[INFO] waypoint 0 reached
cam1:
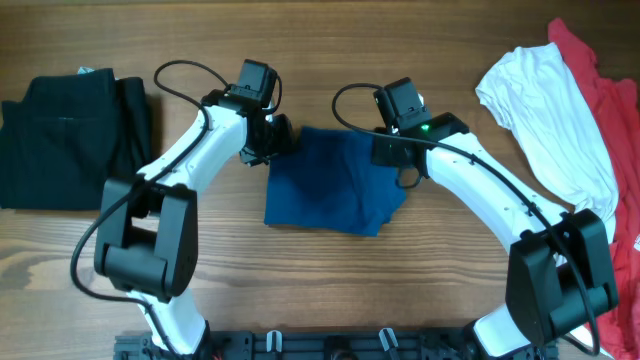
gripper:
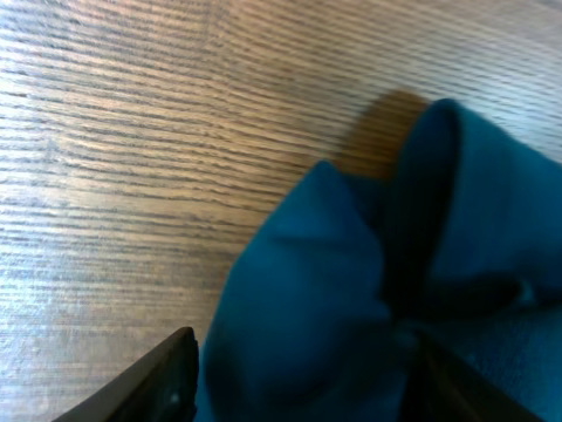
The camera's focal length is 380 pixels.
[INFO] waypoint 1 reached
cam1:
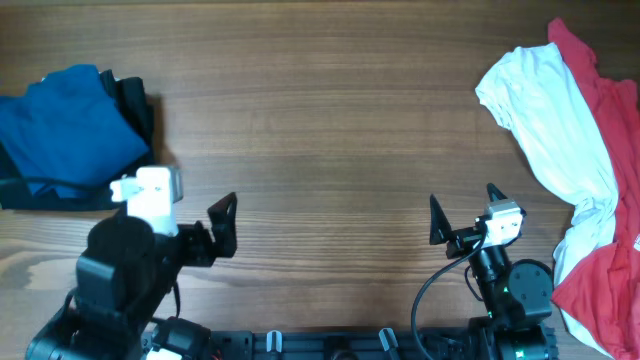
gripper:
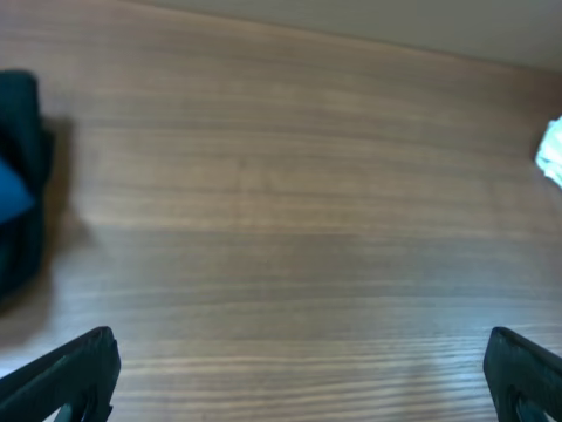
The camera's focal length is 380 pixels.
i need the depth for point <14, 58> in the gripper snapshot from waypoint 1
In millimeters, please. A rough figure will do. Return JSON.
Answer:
{"result_mm": 498}
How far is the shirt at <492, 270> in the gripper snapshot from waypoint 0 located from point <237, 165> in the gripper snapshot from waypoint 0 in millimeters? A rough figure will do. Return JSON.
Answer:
{"result_mm": 99}
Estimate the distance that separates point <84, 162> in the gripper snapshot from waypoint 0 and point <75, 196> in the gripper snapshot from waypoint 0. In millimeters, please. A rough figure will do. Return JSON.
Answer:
{"result_mm": 11}
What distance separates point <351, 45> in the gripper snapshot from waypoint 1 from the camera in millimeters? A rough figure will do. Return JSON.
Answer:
{"result_mm": 646}
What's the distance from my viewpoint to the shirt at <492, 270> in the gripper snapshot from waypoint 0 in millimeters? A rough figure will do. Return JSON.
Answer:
{"result_mm": 135}
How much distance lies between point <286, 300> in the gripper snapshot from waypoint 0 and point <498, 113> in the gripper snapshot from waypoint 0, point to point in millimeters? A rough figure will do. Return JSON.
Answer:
{"result_mm": 102}
